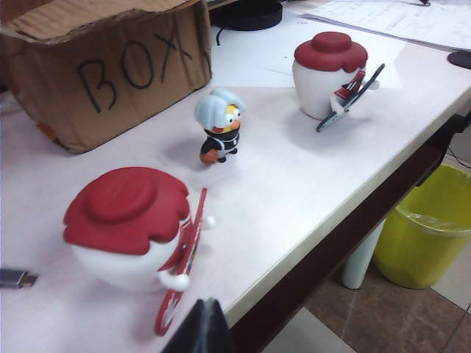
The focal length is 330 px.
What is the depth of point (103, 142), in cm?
32.4
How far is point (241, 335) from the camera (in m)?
0.212
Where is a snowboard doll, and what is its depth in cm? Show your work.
Position in the image: (129, 224)
Endpoints: (112, 285), (159, 170)
Size in the image = sqrt((159 - 112)**2 + (285 - 170)**2) = 124 px
True size ~ 6.6 cm
Distance = focal length * true size / size in the image = 330 * 6.6 / 124 = 17.6 cm
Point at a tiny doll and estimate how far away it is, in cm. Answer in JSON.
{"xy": [221, 132], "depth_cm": 26.3}
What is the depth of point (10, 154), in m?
0.325
